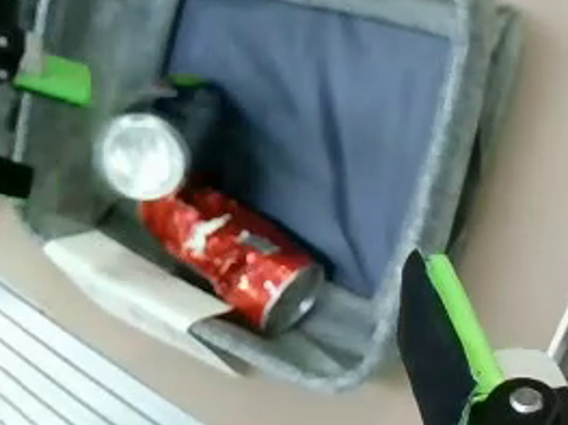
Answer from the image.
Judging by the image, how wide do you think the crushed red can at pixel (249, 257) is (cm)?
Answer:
about 5.5 cm
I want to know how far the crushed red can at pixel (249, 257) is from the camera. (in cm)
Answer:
about 45.8 cm
